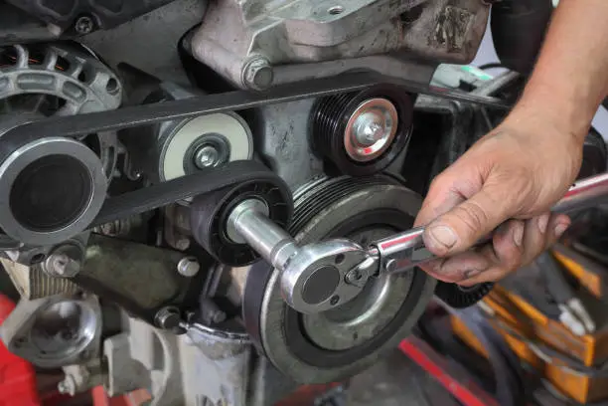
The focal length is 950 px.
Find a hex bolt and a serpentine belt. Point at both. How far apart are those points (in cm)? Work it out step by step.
Hex bolt: pixel (62, 266), depth ≈ 71.4 cm
Serpentine belt: pixel (211, 107), depth ≈ 66.7 cm
Gap in the image plane ≈ 16.4 cm
Depth gap = 71.4 − 66.7 = 4.7 cm
Distance = √(gap in the image plane² + depth gap²) = √(16.4² + 4.7²) = 17.1 cm
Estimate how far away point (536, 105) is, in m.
0.761
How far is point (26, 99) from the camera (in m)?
0.640
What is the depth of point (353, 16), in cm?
68.2
